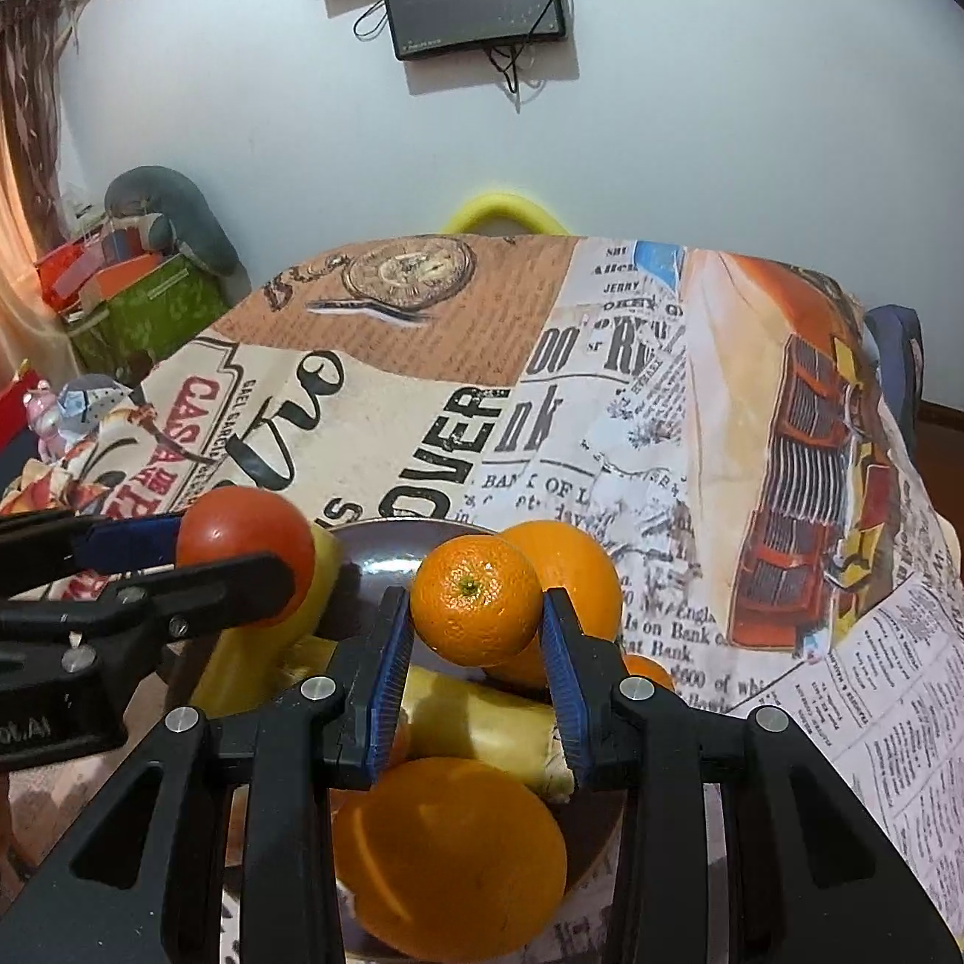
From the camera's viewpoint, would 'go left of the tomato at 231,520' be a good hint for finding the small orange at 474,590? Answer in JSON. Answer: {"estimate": "no"}
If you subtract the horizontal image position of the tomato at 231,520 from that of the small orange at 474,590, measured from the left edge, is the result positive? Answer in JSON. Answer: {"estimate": "yes"}
